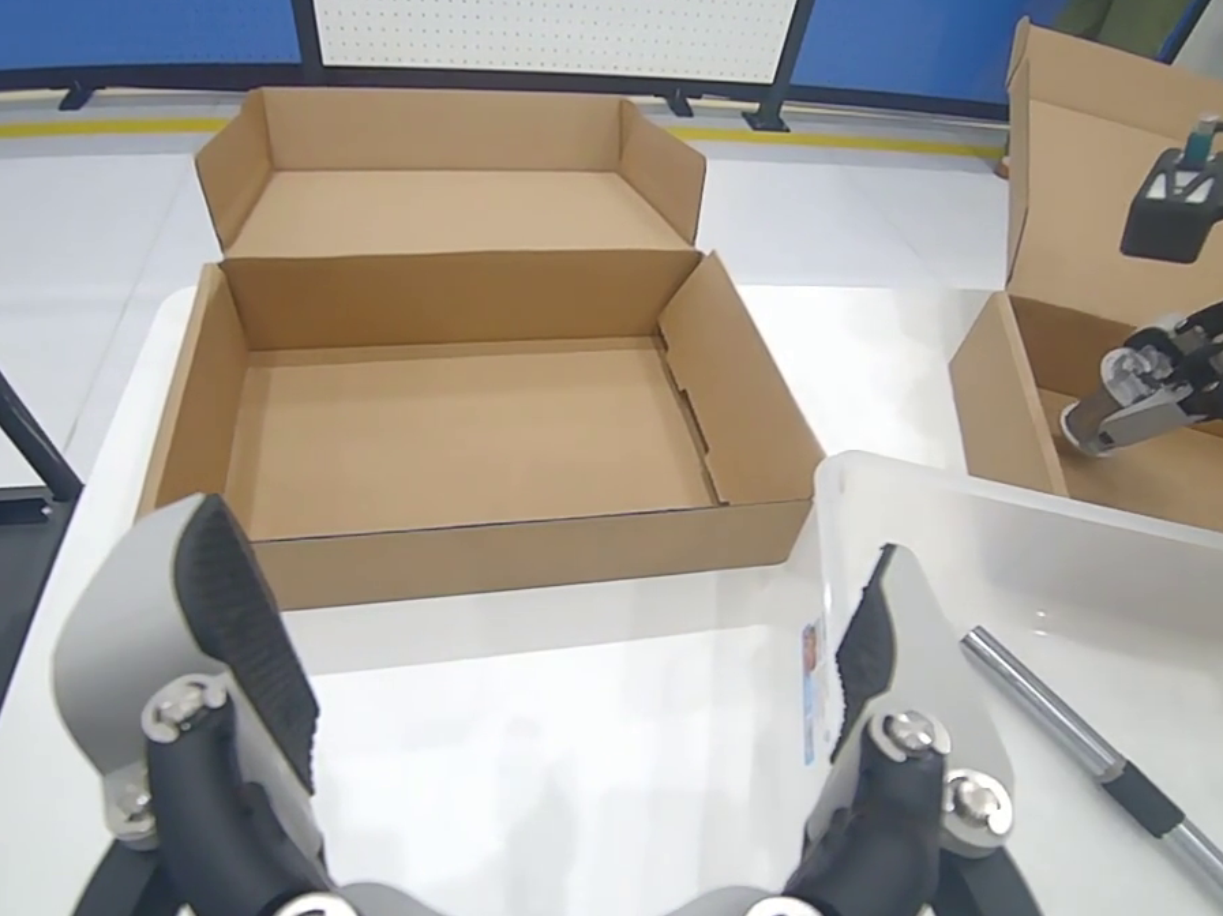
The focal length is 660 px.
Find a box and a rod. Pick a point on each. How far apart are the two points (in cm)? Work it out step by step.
Box: pixel (461, 357), depth ≈ 47.3 cm
Rod: pixel (1135, 792), depth ≈ 29.0 cm
Difference across the image ≈ 41.6 cm
Depth difference = 47.3 - 29.0 = 18.3 cm
Total distance = √(difference across the image² + depth difference²) = √(41.6² + 18.3²) = 45.4 cm
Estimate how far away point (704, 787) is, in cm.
30.3
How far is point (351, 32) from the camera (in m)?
1.744
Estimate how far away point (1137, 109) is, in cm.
49.5
